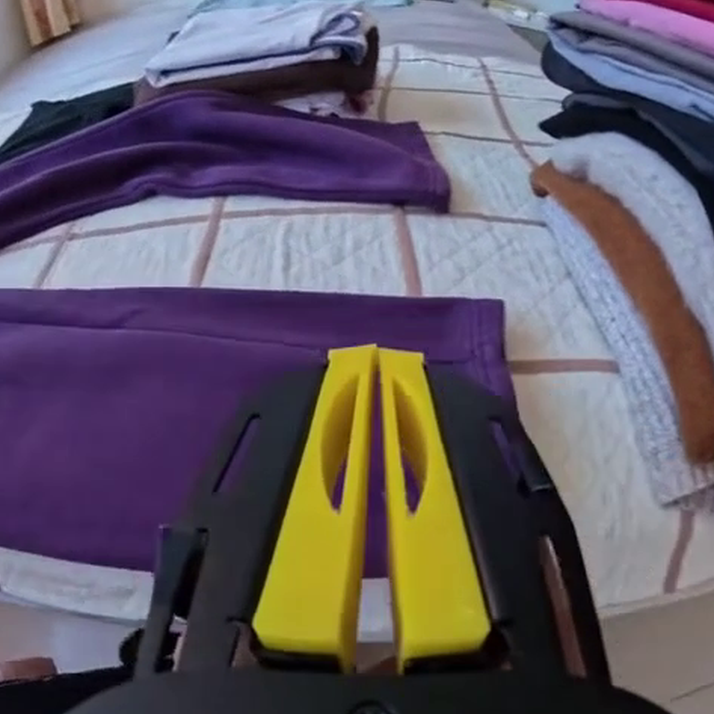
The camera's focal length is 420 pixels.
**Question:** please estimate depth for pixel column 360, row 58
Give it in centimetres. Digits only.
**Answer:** 43

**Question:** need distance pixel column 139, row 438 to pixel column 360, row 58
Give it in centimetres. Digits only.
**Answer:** 46

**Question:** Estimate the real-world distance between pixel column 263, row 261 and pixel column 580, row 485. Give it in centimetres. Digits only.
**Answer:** 30

